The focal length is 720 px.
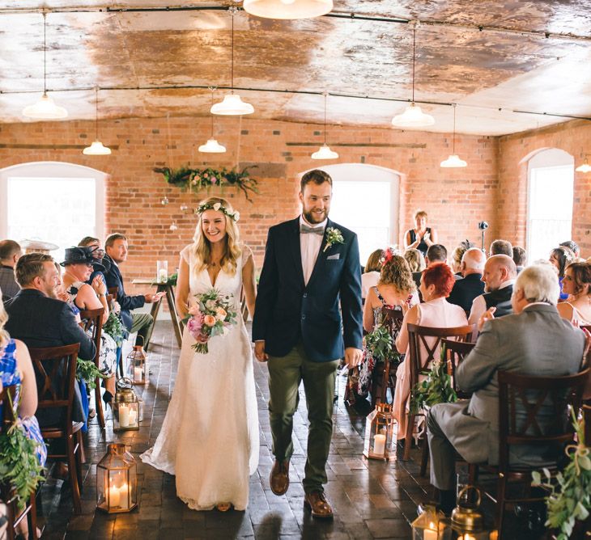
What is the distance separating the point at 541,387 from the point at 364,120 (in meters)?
9.01

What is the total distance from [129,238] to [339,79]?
5044 mm

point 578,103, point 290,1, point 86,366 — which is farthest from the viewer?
point 578,103

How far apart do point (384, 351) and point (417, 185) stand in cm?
741

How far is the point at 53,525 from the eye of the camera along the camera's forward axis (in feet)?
12.0

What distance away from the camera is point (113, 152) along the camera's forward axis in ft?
38.4

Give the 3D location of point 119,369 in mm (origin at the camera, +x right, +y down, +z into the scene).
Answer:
(-1658, 934, 6781)

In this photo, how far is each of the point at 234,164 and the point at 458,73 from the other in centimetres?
509

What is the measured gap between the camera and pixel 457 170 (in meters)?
12.5

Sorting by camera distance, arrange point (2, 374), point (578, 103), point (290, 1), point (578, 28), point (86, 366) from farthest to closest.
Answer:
point (578, 103)
point (578, 28)
point (86, 366)
point (290, 1)
point (2, 374)

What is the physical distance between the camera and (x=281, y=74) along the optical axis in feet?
27.2

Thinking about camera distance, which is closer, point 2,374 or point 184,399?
point 2,374

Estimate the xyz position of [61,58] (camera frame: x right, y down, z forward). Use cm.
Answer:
(-239, -215, 733)

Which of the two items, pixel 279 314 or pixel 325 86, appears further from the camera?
pixel 325 86

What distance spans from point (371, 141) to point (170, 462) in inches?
347

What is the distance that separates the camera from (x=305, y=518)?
3.79m

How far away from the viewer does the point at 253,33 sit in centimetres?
639

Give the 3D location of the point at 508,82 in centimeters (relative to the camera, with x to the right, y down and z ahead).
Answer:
(236, -208, 800)

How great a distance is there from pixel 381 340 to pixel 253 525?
2.10 meters

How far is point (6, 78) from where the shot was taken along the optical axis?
8.24 m

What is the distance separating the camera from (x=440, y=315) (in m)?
4.71

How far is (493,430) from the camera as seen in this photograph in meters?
3.34

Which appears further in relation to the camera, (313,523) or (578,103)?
(578,103)
